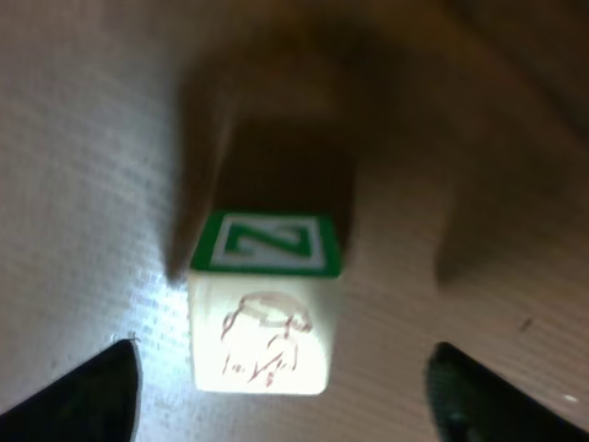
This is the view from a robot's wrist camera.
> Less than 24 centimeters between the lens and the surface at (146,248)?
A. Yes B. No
A. Yes
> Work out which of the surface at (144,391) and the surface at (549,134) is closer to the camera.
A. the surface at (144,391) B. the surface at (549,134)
B. the surface at (549,134)
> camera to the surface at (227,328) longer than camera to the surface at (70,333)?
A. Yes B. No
B. No
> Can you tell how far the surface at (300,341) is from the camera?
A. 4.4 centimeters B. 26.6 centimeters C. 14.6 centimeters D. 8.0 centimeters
D. 8.0 centimeters
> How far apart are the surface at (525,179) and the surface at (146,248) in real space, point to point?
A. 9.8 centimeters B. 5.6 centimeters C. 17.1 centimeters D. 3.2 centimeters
A. 9.8 centimeters
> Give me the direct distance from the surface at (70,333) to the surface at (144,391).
3.0 centimeters.
